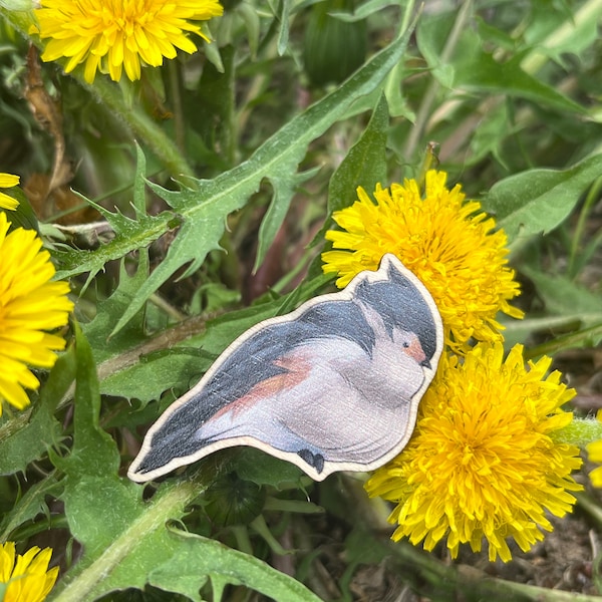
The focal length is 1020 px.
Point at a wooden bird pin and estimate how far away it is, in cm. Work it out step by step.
Pixel: (314, 383)
Opposite edges: (130, 468), (440, 323)
Size in the image = √((440 - 130)² + (468 - 323)²) = 342 px
Actual size ≈ 5.5 cm
Depth = focal length × actual size / size in the image = 1020 × 5.5 / 342 = 16.4 cm
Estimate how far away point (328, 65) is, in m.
0.231
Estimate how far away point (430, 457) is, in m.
0.159
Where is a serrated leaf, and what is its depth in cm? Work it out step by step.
Pixel: (229, 188)
Opposite edges: (57, 275), (412, 25)
Size in the image = √((412 - 57)² + (275 - 25)²) = 434 px
Actual size ≈ 8.0 cm
Depth = focal length × actual size / size in the image = 1020 × 8.0 / 434 = 18.8 cm
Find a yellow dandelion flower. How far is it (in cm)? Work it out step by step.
Pixel: (483, 456)
Opposite edges: (428, 548), (543, 357)
Size in the image = √((543 - 428)² + (548 - 357)²) = 223 px
Actual size ≈ 3.5 cm
Depth = focal length × actual size / size in the image = 1020 × 3.5 / 223 = 16.0 cm
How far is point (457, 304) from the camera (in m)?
0.168
